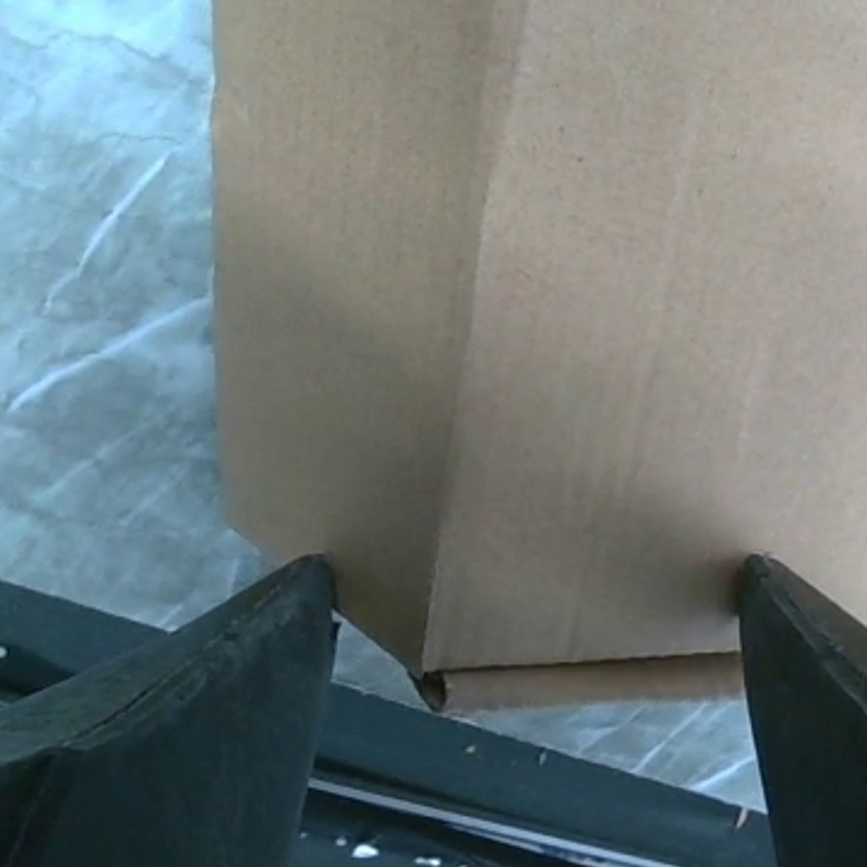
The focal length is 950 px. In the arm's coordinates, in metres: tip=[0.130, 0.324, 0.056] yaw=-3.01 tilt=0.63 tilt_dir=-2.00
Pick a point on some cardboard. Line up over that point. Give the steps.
Cardboard: at (863, 239)
Going straight down, the gripper lands at: (533, 582)
Gap right in the image ≈ 0.046 m
Gap up in the image ≈ 0.052 m
Image right, in the arm's axes = (cos(yaw), sin(yaw)) = (cos(-3.01), sin(-3.01)) = (-0.991, -0.131)
Image up, in the arm's axes = (-sin(yaw), cos(yaw)) = (0.131, -0.991)
Move = gap right × image right + gap up × image up = 0.046 × (-0.991, -0.131) + 0.052 × (0.131, -0.991) = (-0.039, -0.058) m
Goal = tip + move = (0.130, 0.324) + (-0.039, -0.058) = (0.091, 0.266) m
Distance to move = √((-0.039)² + (-0.058)²) = 0.070 m
Already lined up (within 0.02 m)? 0.070 ≥ 0.02, so no
